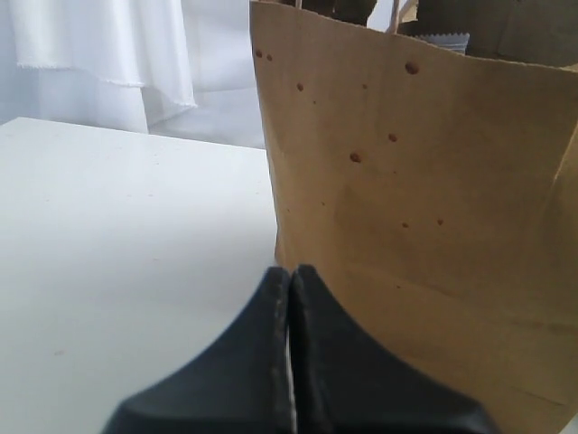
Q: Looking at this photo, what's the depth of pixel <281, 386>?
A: 61 millimeters
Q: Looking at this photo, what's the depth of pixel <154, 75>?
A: 758 millimeters
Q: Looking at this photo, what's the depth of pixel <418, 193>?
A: 208 millimeters
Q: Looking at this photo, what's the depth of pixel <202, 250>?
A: 447 millimeters
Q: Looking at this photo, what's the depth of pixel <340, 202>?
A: 244 millimeters
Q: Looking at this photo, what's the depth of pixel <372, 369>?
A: 67 millimeters
